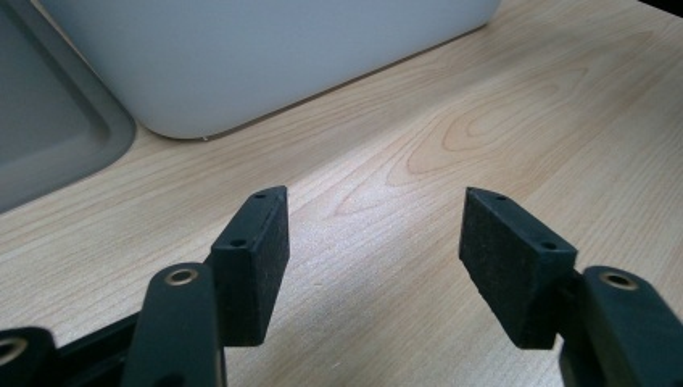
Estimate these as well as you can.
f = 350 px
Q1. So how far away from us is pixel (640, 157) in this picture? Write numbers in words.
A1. Twenty-one centimetres.

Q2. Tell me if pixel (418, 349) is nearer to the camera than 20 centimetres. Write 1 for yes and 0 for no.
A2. 1

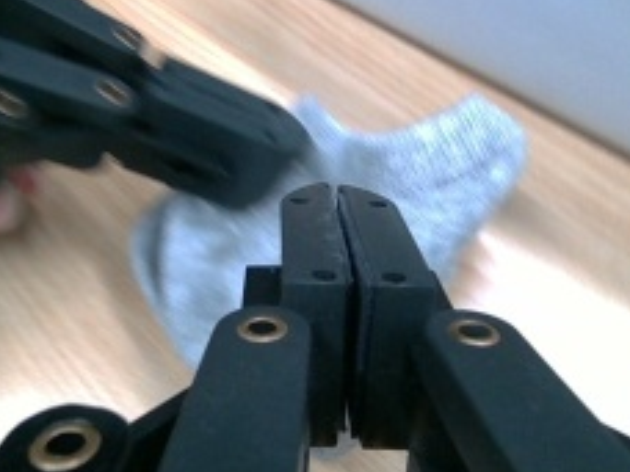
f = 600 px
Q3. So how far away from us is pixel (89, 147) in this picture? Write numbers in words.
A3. Twelve centimetres.

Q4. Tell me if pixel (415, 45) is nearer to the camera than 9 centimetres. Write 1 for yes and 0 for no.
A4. 0

